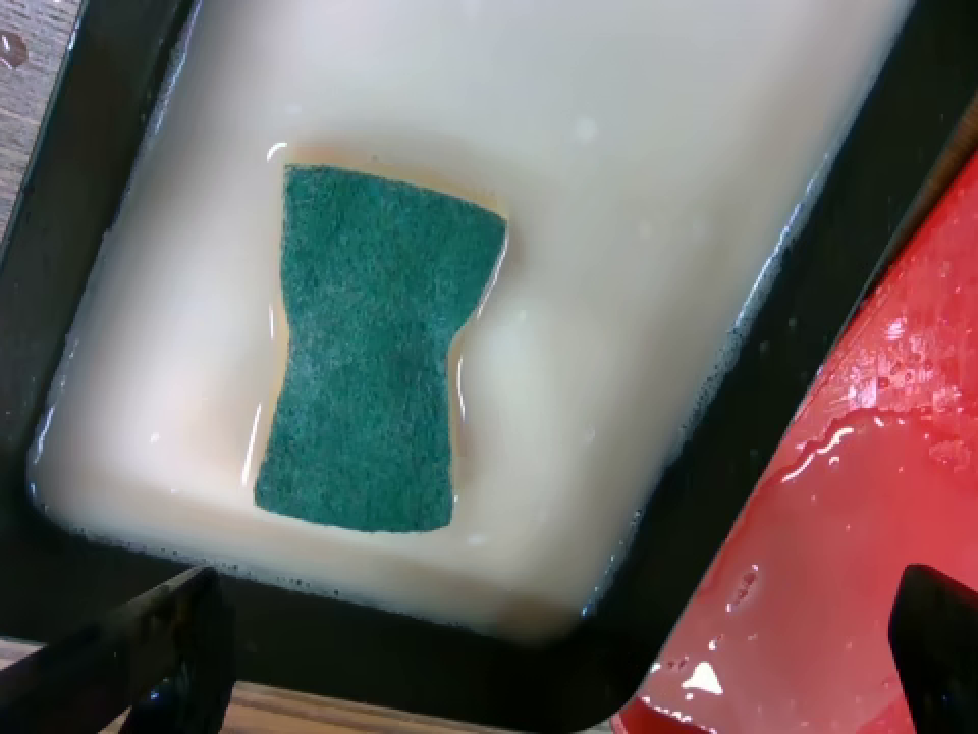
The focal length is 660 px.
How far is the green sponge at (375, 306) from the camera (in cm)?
18.7
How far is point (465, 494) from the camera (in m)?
0.207
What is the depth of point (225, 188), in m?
0.166
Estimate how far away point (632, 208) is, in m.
0.194
